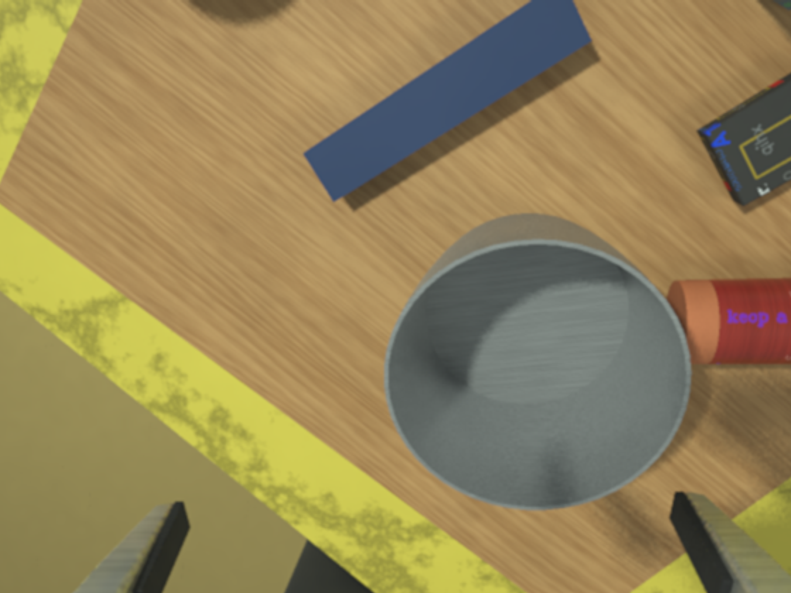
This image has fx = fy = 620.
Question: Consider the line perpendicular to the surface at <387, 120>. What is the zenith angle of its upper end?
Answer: 0 degrees

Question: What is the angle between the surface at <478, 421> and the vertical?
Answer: 6 degrees

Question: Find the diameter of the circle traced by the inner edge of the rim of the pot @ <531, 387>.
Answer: 0.13 metres

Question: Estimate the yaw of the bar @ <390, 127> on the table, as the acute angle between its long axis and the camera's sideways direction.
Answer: 32 degrees

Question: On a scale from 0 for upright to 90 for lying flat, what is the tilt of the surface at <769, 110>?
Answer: 90 degrees

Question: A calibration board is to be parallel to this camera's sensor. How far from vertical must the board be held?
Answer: 69 degrees

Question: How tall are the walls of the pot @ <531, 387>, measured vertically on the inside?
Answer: 0.09 metres

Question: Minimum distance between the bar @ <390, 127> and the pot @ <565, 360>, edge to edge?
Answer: 0.05 metres

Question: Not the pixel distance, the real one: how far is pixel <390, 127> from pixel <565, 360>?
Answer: 0.17 metres

